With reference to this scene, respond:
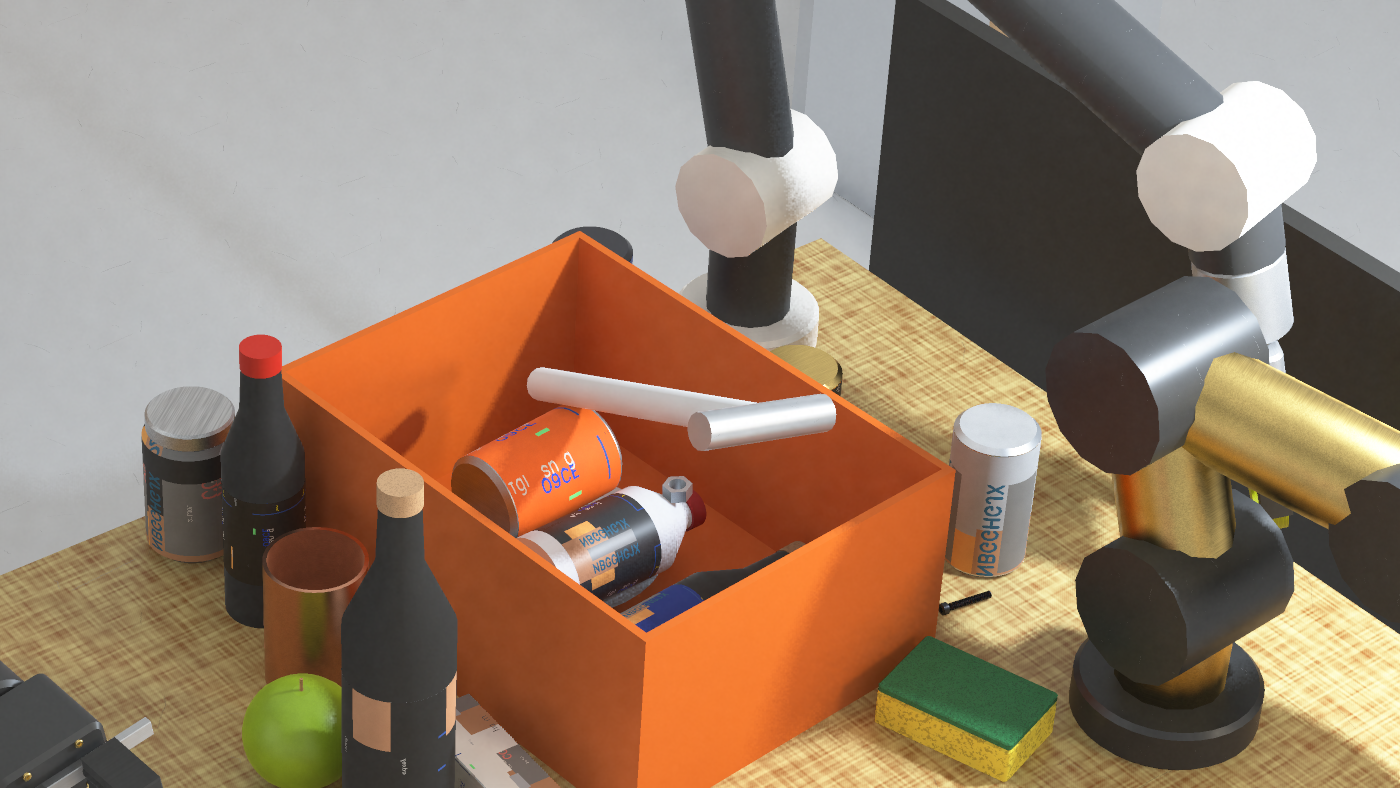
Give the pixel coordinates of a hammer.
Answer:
(688,408)

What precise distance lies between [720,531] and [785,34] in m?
2.024

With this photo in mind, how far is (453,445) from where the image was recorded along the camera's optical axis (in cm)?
270.1

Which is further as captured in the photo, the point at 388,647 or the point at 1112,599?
the point at 1112,599

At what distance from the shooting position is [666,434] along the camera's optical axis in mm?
2703

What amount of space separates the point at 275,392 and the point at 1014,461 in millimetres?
550

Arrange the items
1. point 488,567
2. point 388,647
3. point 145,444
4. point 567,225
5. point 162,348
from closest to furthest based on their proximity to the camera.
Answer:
1. point 388,647
2. point 488,567
3. point 145,444
4. point 162,348
5. point 567,225

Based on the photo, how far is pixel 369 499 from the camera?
2490mm

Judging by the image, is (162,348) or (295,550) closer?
(295,550)

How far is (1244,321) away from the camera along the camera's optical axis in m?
2.390

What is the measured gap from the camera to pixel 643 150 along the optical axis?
4.349 meters

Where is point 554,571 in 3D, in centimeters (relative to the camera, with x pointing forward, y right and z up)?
(235.2, -9.8, -12.0)

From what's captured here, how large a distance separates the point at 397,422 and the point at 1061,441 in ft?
1.784

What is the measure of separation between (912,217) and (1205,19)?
1778 millimetres

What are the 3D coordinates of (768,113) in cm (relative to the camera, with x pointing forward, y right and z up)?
(274.4, 5.4, 22.1)

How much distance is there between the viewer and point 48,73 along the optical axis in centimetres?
442.2

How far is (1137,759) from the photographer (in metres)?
2.475

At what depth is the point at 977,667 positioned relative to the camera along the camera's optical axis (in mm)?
2503

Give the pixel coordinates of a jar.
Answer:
[185, 472]
